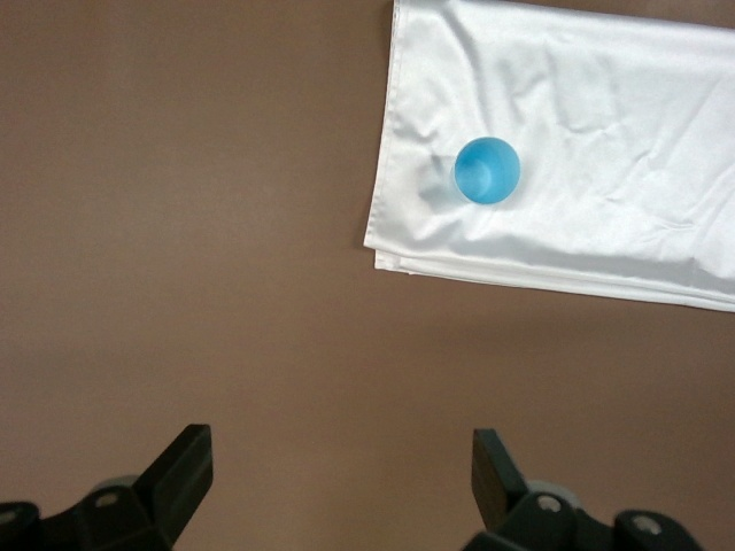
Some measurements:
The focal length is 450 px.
Tell me the x, y and z of the blue cup as seen from the camera, in inches, with x forward, y left, z up. 19.6, -5.1, 5.1
